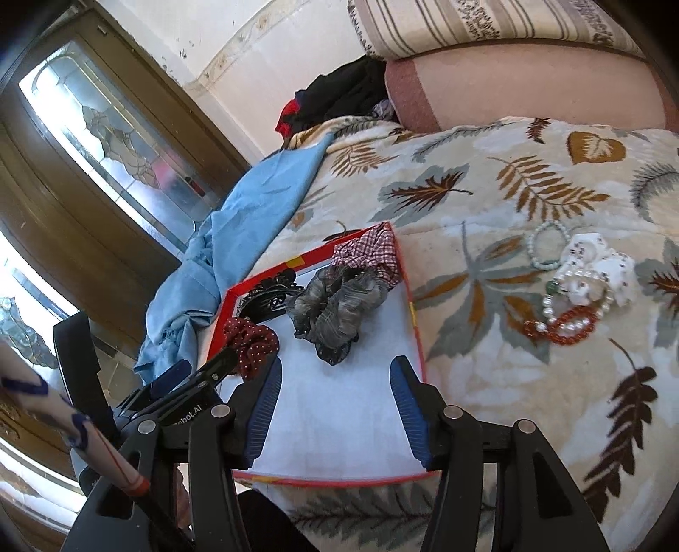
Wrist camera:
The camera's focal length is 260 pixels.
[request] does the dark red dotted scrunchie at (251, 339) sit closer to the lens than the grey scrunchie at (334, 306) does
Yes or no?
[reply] No
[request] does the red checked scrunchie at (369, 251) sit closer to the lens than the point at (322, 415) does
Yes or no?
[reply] No
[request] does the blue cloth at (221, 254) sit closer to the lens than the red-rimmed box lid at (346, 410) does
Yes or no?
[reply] No
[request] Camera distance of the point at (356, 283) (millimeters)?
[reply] Somewhere near 208 millimeters.
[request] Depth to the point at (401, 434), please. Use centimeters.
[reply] Somewhere near 17.5 centimeters.
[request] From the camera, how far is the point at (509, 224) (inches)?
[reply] About 9.1 inches.
